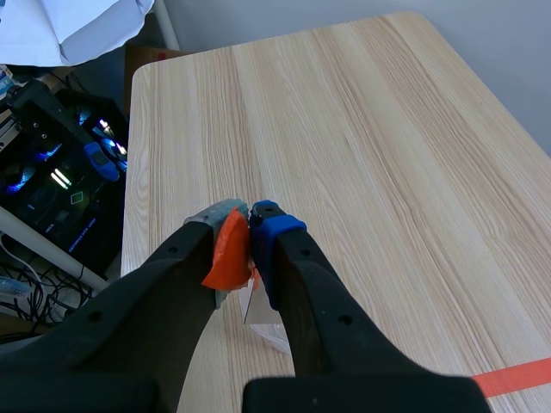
<question>distance the spot at pixel (215, 268) and the spot at pixel (196, 74)
I need it in mm.</question>
<answer>621</answer>
<question>Along the viewing direction, how far away is the spot at pixel (387, 160)? I need it in mm.</question>
<answer>485</answer>
<question>Is the separation between the spot at pixel (215, 268) and the camera under 40 mm? (Y/N)</question>
<answer>N.</answer>
<question>What distance separates the spot at pixel (512, 184) from the camera? I need it in mm.</question>
<answer>446</answer>
